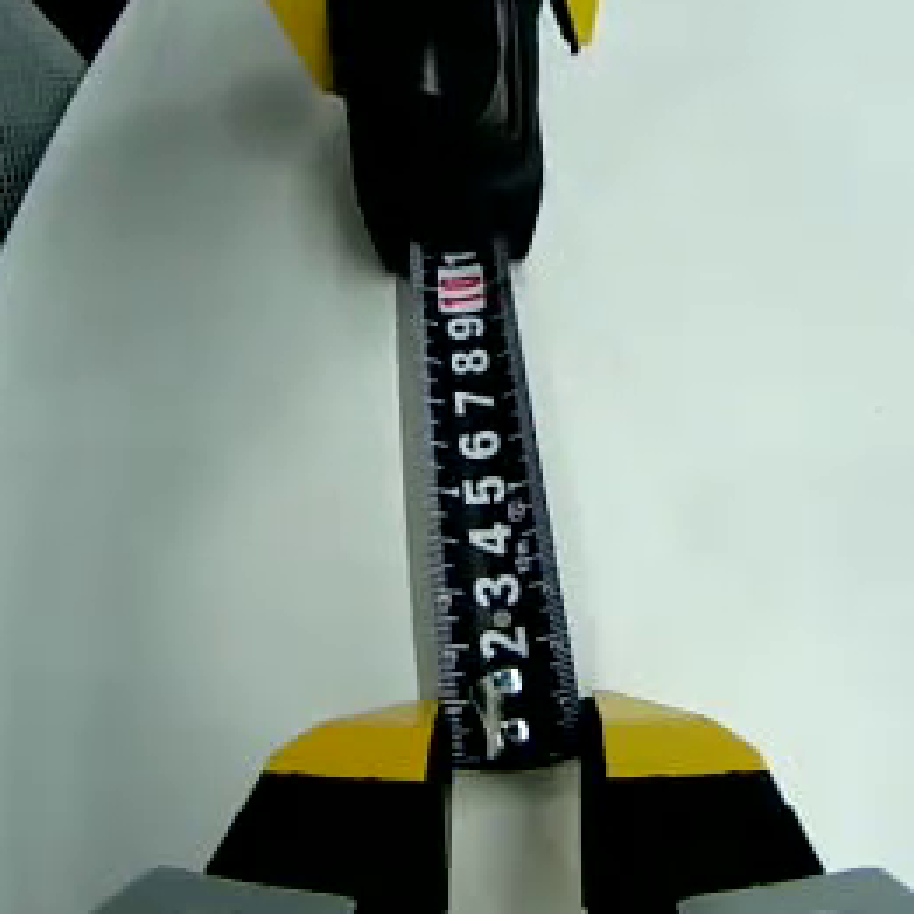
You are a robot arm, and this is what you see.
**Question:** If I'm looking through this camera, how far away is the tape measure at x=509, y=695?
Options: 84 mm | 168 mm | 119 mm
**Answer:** 119 mm

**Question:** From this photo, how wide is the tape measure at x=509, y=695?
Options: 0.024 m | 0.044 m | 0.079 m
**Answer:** 0.024 m

